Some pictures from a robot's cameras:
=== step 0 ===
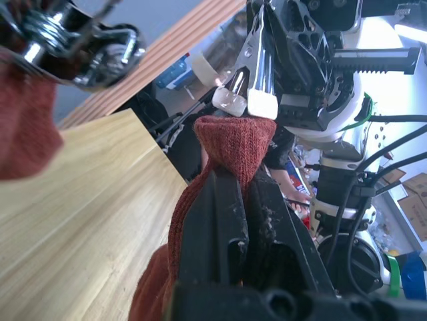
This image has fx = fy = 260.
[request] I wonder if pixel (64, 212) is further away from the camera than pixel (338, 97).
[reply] yep
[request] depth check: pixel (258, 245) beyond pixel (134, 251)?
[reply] nope
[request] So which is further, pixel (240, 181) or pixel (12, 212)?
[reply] As for pixel (240, 181) and pixel (12, 212), the farther away is pixel (12, 212).
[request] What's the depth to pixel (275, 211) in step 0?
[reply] In camera coordinates, pixel (275, 211) in step 0 has a depth of 6.8 cm.
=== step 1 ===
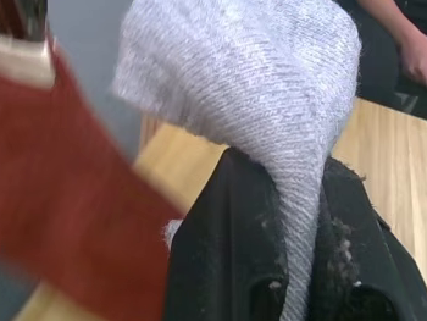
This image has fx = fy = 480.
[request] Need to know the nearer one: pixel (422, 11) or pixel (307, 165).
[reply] For pixel (422, 11) versus pixel (307, 165), closer to the camera is pixel (307, 165).
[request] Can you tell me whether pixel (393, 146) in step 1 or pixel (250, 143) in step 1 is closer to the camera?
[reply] Looking at pixel (393, 146) in step 1 and pixel (250, 143) in step 1, the camera sits closer to pixel (250, 143) in step 1.
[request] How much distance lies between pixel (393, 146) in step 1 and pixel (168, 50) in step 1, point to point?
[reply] Pixel (393, 146) in step 1 and pixel (168, 50) in step 1 are 46.8 cm apart.
